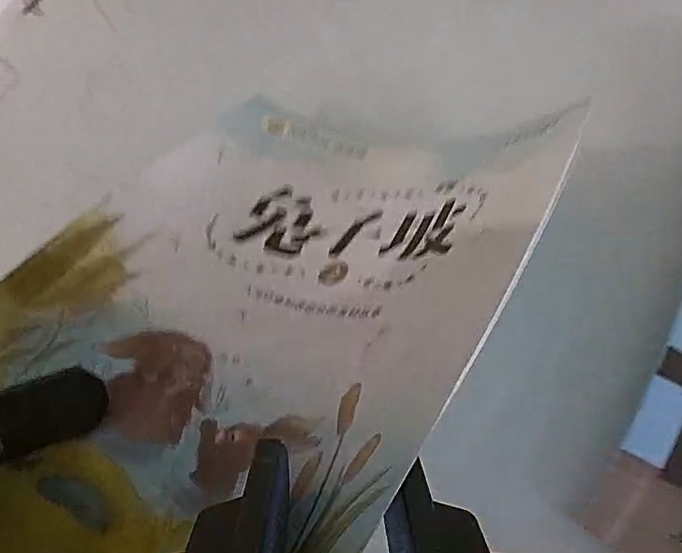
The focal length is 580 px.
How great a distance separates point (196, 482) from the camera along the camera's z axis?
131 mm

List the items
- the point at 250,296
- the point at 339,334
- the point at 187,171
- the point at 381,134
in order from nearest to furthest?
the point at 339,334 → the point at 250,296 → the point at 187,171 → the point at 381,134

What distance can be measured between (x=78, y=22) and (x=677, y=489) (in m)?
0.521

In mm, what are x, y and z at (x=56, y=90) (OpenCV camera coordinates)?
(-213, -144, 383)

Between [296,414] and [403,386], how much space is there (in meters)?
0.025

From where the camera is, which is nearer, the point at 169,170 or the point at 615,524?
the point at 615,524

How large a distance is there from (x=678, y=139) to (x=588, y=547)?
0.158 metres

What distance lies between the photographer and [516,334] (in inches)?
7.37

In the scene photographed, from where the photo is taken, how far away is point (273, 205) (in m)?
0.177

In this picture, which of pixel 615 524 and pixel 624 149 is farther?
pixel 624 149

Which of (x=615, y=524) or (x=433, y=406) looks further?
(x=615, y=524)

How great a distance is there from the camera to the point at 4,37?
497 mm

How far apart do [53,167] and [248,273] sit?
24.1cm

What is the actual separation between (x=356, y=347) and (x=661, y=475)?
102 mm

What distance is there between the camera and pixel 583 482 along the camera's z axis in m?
0.158

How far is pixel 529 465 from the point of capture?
0.166 meters

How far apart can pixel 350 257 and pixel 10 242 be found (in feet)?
0.863

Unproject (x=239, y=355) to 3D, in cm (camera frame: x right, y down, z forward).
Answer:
(-2.6, 2.0, 14.4)

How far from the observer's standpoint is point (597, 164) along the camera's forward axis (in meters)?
0.207

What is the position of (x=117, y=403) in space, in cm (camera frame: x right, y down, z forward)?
(-6.2, 3.5, 15.0)

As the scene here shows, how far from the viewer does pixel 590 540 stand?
0.487 feet

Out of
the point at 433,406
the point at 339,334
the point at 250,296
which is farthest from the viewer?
the point at 250,296

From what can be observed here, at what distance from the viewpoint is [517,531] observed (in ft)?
0.518
